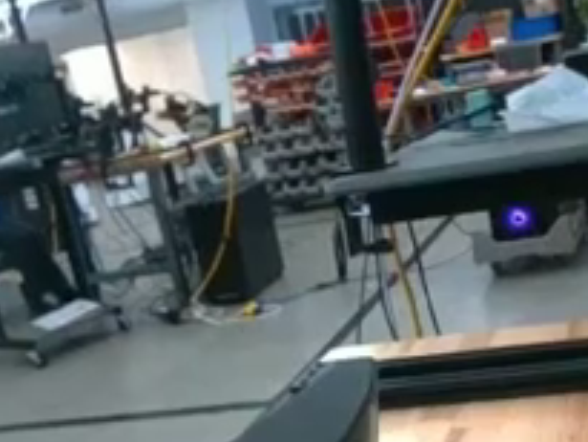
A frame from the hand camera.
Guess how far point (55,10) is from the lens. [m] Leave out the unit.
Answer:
5.171
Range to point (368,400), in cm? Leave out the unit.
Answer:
9.3
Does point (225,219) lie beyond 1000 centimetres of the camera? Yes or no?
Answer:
no
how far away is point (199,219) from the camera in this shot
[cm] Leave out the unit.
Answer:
414.3
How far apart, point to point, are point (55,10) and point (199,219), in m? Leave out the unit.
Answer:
1.731
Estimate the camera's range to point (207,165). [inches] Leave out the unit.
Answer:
163.7
